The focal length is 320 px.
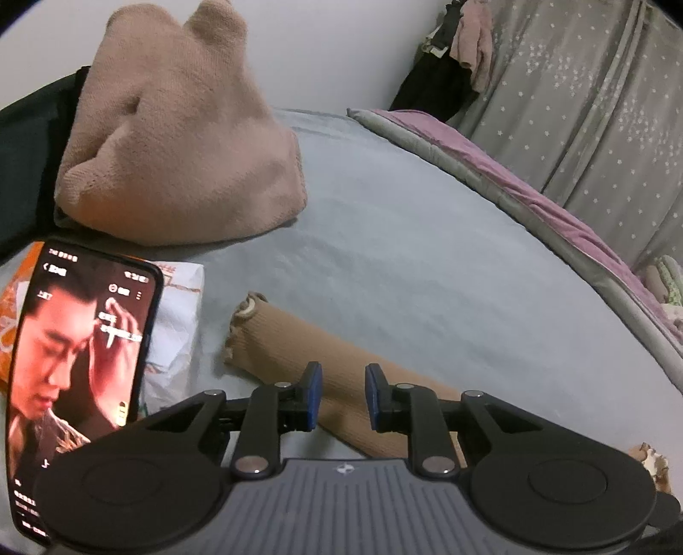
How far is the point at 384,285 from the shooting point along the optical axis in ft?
1.058

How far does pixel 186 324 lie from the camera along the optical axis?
136mm

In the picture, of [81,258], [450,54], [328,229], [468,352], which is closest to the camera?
[81,258]

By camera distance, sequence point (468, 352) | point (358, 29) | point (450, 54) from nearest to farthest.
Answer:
point (468, 352) → point (358, 29) → point (450, 54)

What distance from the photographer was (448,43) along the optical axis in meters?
1.545

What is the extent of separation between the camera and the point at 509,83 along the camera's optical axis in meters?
1.636

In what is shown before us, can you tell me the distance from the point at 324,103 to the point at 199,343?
1.785m

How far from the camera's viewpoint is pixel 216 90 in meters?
0.172

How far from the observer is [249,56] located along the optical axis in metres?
1.052

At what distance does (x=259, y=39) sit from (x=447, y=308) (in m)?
1.388

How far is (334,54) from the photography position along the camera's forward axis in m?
1.351

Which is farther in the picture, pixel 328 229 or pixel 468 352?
pixel 328 229

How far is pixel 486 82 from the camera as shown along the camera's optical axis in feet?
5.593

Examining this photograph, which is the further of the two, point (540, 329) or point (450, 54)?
point (450, 54)

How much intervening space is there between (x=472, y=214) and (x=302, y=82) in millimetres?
1258

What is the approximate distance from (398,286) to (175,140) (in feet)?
0.825

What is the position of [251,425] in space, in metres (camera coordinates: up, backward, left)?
(-0.035, -0.076, 0.024)

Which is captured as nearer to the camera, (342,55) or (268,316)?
(268,316)

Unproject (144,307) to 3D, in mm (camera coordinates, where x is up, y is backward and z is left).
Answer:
(-6, -119, 86)

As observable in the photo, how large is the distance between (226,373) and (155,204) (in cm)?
12.3

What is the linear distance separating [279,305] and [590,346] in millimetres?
523

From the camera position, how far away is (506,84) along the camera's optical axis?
1.652 m

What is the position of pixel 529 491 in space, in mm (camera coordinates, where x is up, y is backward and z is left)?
(-37, -43, -35)
